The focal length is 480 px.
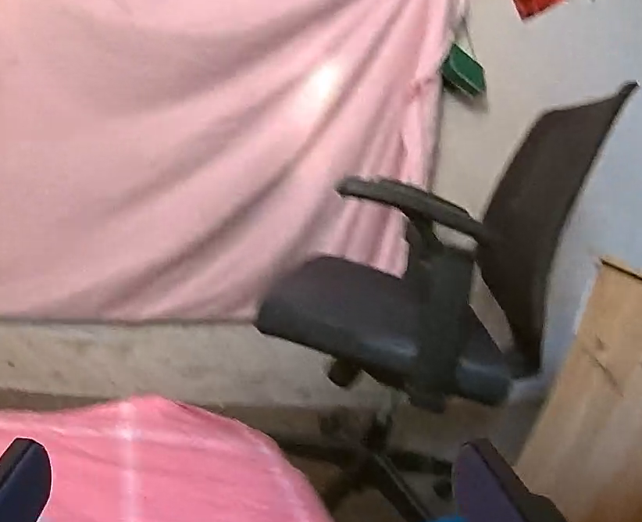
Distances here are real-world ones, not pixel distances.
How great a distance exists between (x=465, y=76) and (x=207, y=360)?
3.394 feet

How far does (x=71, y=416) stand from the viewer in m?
0.284

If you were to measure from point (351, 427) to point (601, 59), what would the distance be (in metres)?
1.655

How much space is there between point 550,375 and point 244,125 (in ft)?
5.048

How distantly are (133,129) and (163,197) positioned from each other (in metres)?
0.169

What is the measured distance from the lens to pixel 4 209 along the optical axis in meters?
0.878

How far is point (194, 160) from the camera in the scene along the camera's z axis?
3.397 ft

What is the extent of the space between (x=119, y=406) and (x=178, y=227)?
0.776 meters

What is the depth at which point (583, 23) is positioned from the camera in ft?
4.799

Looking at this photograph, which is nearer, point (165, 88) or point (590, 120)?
point (590, 120)

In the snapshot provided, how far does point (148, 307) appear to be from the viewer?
3.547ft

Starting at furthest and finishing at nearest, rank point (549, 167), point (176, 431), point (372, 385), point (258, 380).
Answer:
point (372, 385) > point (258, 380) > point (549, 167) > point (176, 431)

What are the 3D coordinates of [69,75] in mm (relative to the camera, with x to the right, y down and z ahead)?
(-519, -415, 873)

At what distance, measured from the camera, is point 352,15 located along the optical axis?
1.094 metres

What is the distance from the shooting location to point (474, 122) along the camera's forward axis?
134.6 cm

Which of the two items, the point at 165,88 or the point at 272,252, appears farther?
the point at 272,252

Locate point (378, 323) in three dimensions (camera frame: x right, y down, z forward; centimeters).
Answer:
(8.6, 9.2, 70.4)

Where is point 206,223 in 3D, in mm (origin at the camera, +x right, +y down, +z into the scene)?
(-257, -86, 1065)

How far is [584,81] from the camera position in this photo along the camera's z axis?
1.520m

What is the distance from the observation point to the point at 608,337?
25.92 inches

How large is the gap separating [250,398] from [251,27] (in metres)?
0.979

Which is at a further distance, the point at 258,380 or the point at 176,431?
the point at 258,380

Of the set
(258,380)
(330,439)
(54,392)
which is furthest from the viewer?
(258,380)
